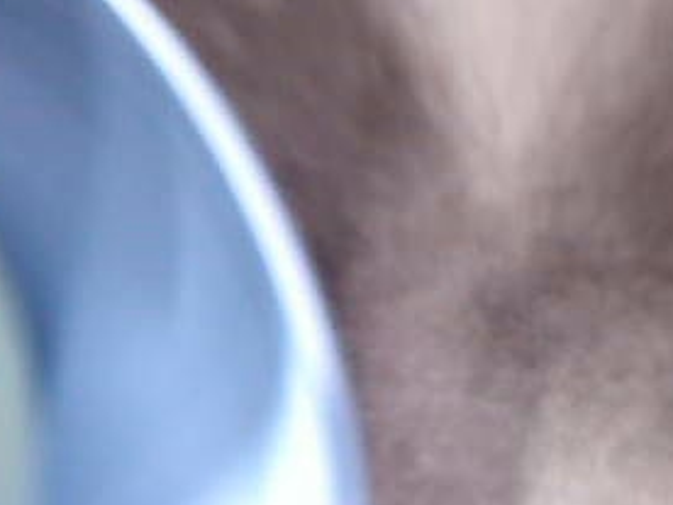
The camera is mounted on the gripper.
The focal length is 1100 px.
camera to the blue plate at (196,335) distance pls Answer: That's 150 mm.
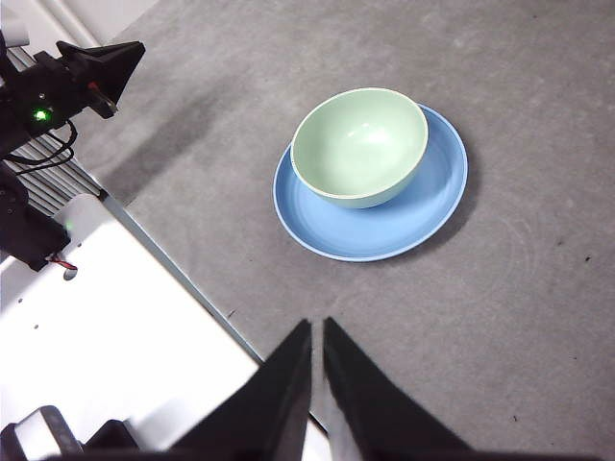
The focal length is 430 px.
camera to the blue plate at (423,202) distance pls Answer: That's 427 mm.
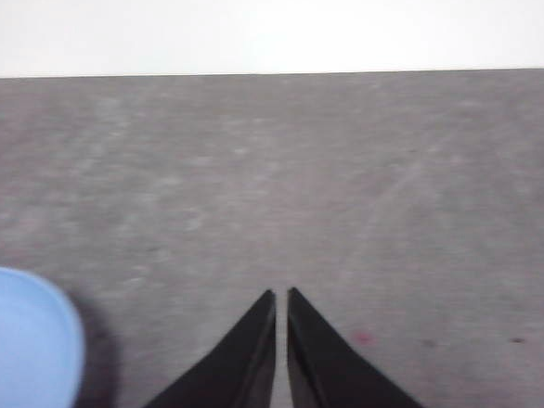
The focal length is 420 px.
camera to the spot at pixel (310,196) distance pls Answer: That's 384 mm.
